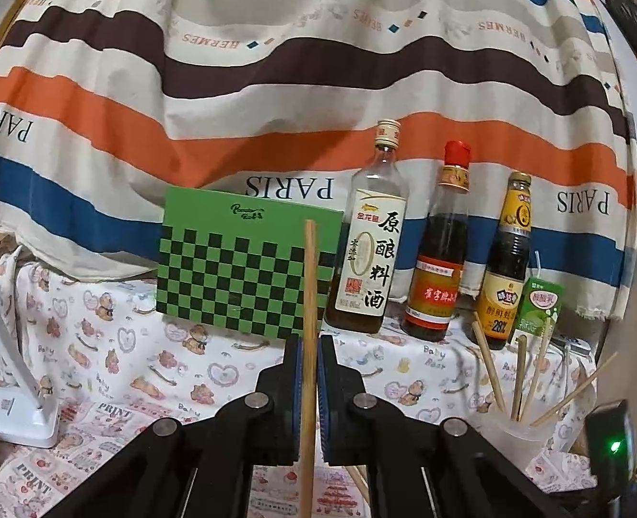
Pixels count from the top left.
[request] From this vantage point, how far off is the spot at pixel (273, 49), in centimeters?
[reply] 28.9
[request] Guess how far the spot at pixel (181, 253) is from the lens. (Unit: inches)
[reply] 10.4
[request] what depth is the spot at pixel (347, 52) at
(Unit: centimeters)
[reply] 32.2
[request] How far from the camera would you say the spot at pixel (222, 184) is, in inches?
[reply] 14.3
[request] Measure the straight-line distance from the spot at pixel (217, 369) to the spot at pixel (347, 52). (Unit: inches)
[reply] 16.9
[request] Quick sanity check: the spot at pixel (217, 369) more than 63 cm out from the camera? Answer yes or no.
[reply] No
